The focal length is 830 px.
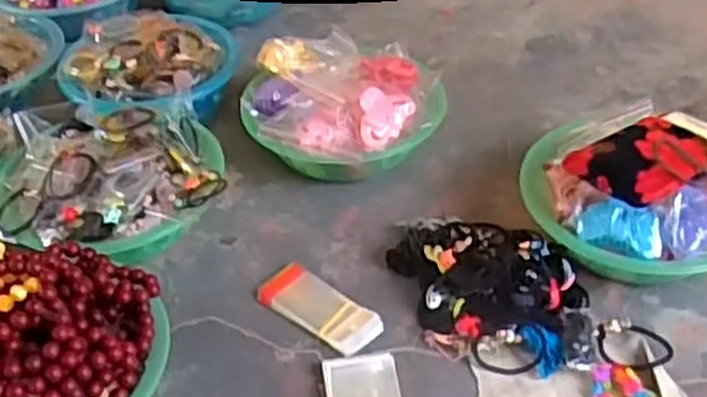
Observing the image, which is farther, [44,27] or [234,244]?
[44,27]

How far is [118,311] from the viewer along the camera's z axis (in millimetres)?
734

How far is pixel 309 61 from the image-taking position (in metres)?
1.014

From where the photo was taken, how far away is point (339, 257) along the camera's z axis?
0.883 m

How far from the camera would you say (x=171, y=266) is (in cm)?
88.2

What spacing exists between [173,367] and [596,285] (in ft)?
1.418

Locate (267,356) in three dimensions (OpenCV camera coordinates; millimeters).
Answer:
(-82, 151, 788)

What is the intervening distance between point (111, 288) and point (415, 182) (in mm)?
394

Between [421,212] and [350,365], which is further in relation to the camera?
[421,212]

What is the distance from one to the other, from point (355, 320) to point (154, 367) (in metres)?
0.200

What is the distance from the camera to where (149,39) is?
106.1 centimetres

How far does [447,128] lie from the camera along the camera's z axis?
3.504ft

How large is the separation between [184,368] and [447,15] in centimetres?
75.5

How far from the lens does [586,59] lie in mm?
1177

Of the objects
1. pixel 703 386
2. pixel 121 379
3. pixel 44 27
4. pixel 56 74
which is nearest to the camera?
pixel 121 379

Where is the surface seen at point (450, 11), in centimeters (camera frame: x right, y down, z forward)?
(15.3, -29.6, 131.0)

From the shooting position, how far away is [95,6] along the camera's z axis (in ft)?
3.996

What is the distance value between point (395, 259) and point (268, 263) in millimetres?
136

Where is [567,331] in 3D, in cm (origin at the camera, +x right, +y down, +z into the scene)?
(19.9, 12.4, 76.5)

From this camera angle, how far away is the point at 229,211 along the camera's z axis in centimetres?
94.4

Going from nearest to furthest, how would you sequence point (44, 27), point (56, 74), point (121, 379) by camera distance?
point (121, 379) < point (56, 74) < point (44, 27)

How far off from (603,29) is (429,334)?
2.217ft

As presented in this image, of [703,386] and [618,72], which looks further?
[618,72]
